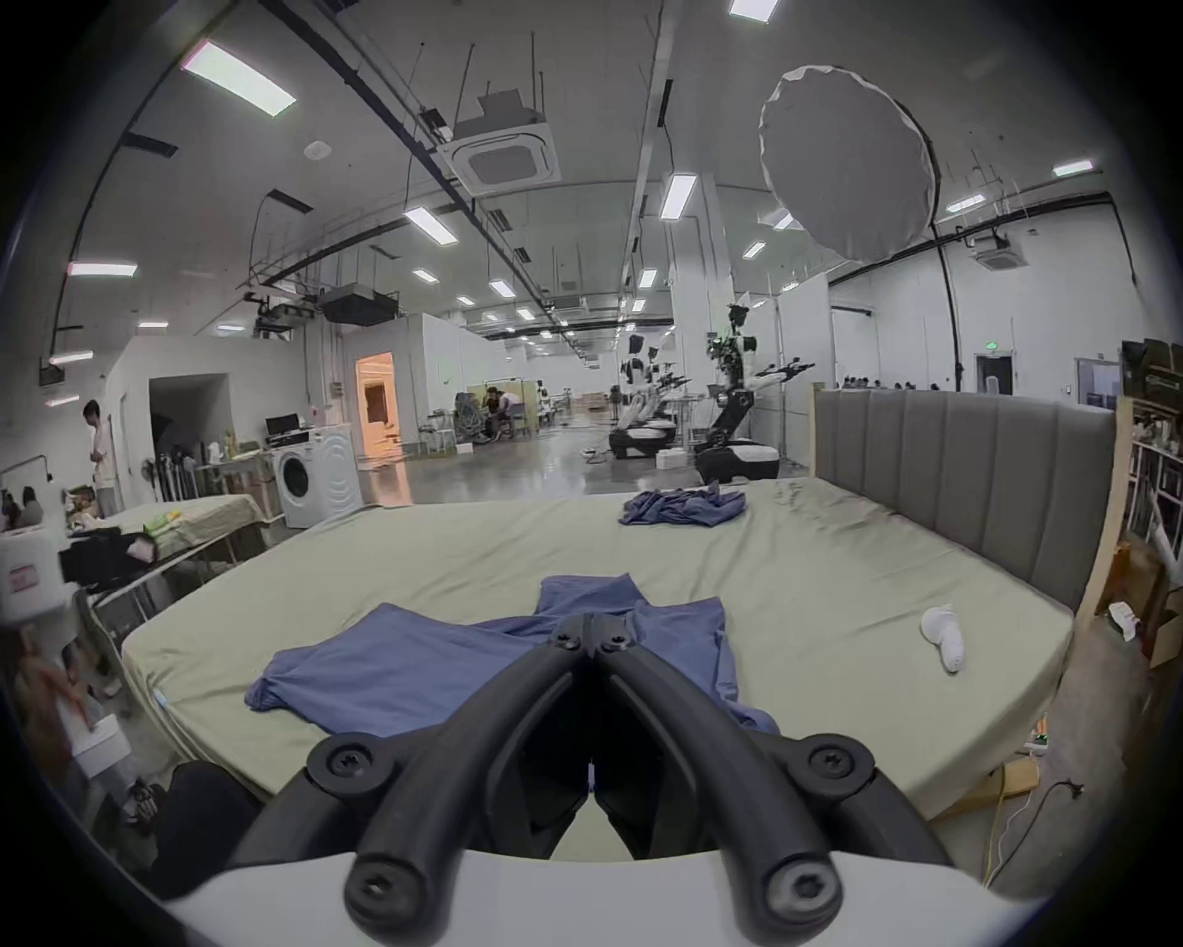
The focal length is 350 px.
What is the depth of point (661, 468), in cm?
370.7
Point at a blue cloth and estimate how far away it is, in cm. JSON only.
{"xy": [687, 508], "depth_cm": 91.6}
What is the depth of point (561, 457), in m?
4.939
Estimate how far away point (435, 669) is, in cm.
40.1
